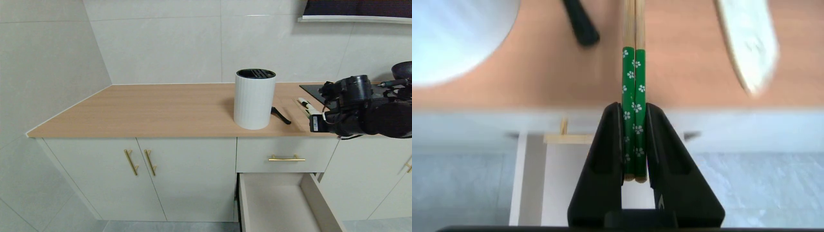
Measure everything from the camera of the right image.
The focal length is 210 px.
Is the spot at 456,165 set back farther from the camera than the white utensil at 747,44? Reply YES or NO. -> YES
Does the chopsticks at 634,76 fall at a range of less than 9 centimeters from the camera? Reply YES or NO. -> NO
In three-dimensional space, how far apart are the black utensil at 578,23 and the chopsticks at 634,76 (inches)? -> about 3.5 inches
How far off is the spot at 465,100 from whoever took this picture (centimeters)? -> about 18.9 centimeters
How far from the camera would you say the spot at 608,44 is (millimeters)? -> about 209 millimeters
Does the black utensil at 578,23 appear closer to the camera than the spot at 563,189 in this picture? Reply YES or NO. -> YES
